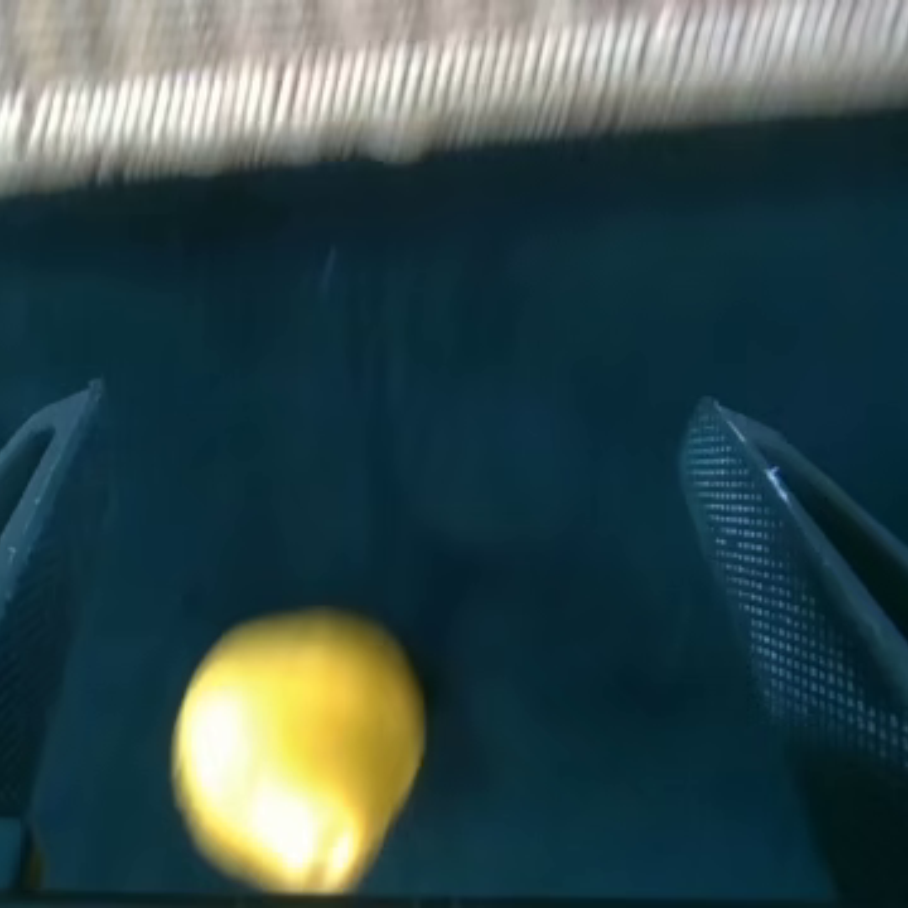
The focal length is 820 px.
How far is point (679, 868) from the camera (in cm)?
27.7
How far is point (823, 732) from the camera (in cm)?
9.2
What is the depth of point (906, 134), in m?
0.221
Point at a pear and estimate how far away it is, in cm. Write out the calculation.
Pixel: (301, 742)
Opposite edges: (181, 701), (408, 792)
Size in the image = √((408 − 181)² + (792 − 701)²) = 245 px
Real size ≈ 6.9 cm
Distance from the camera = focal length × real size ÷ size in the image = 820 × 6.9 ÷ 245 = 23.1 cm
